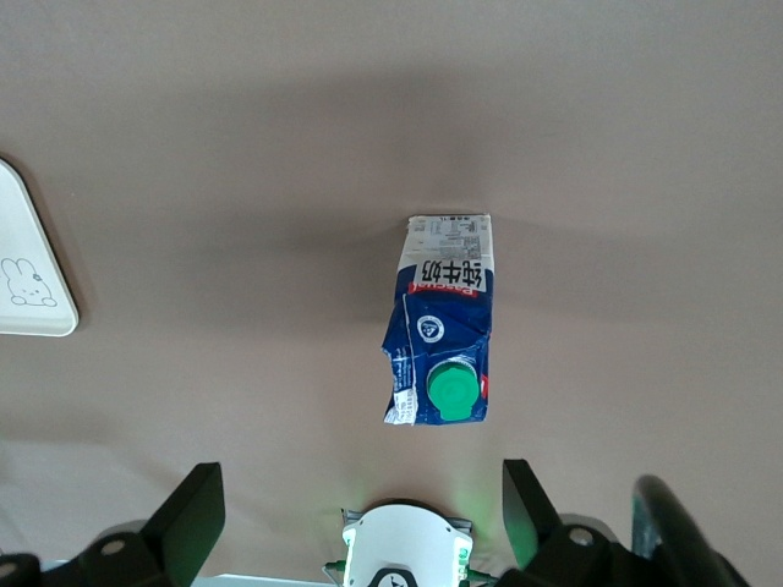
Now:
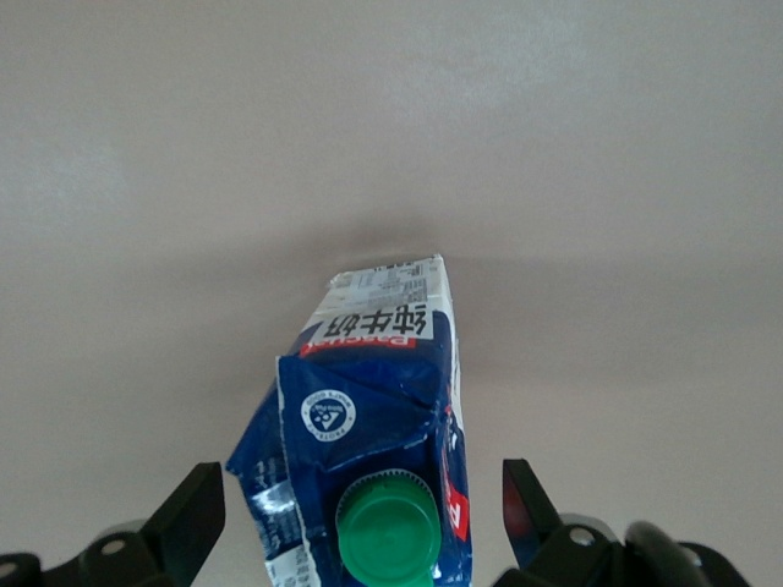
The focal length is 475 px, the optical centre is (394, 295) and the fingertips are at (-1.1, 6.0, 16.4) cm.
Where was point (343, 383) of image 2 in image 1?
[437, 313]
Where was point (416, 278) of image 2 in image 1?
[472, 234]
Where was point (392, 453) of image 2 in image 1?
[460, 352]
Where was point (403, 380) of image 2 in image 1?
[470, 317]
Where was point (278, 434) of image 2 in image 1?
[407, 336]
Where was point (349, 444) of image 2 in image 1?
[440, 345]
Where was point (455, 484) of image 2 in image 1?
[485, 371]
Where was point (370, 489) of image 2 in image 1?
[448, 368]
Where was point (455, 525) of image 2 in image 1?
[481, 390]
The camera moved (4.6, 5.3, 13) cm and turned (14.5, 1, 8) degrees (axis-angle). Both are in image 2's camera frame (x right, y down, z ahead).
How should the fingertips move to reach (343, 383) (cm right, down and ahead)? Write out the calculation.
In image 1: (437, 313)
Lens distortion: small
Corrected for the turn = (437, 313) rotated by (-14.5, -1, -8) degrees = (441, 431)
Disparity in x = 441 − 343 = 98 px
Pixels from centre = 441 − 394 = 47 px
Depth = (focal length × move right − pixels from centre × move ahead) ÷ disparity = (475 × 4.6 − 47 × 13) ÷ 98 = (2185 − 611) ÷ 98 = 1574 ÷ 98 = 16.1 cm
Right of the camera = (x − centre x) × depth ÷ focal length = (343 − 394) × 16.1 ÷ 475 = -1.7 cm
Down from the camera = (y − centre y) × depth ÷ focal length = (383 − 295) × 16.1 ÷ 475 = 3.0 cm
Offset = (right, down, depth) − fingertips = (-1.7, 3.0, 16.1) − (-1.1, 6.0, 16.4) = (-0.6, -3.0, -0.3) cm
Is that point where the fingertips would close? no
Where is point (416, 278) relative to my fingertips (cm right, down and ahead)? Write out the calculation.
In image 1: (472, 234)
Lens distortion: small
Corrected for the turn = (472, 234) rotated by (-14.5, -1, -8) degrees = (462, 345)
Disparity in y = 345 − 278 = 67 px
Pixels from centre = 345 − 295 = 50 px
Depth = (focal length × move down − pixels from centre × move ahead) ÷ disparity = (475 × 5.3 − 50 × 13) ÷ 67 = (2517.5 − 650) ÷ 67 = 1867.5 ÷ 67 = 27.9 cm
Right of the camera = (x − centre x) × depth ÷ focal length = (416 − 394) × 27.9 ÷ 475 = 1.3 cm
Down from the camera = (y − centre y) × depth ÷ focal length = (278 − 295) × 27.9 ÷ 475 = -1.0 cm
Offset = (right, down, depth) − fingertips = (1.3, -1.0, 27.9) − (-1.1, 6.0, 16.4) = (2.4, -7.0, 11.5) cm
Is that point where the fingertips would close? no
